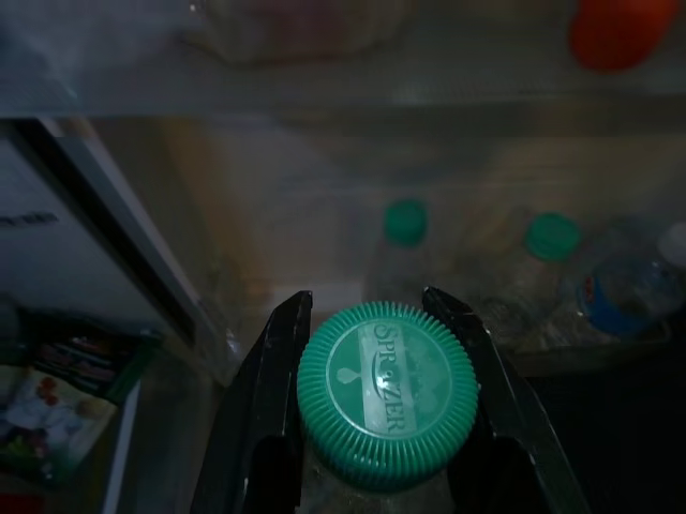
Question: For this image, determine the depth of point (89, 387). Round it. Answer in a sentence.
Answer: The range from the camera to point (89, 387) is 49 centimetres.

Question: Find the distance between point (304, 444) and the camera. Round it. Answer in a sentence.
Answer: The photo places point (304, 444) at a depth of 8 centimetres.

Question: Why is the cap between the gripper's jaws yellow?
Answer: It isn't yellow; the cap between the jaws is green.

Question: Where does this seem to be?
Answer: It looks like the dim inside of a refrigerator with bottles in it.

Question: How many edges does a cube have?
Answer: Twelve edges

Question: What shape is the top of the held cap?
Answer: The top of the cap is round, with a ridged edge.

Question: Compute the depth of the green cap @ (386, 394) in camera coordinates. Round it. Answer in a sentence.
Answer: In camera coordinates, the green cap @ (386, 394) has a depth of 7 centimetres.

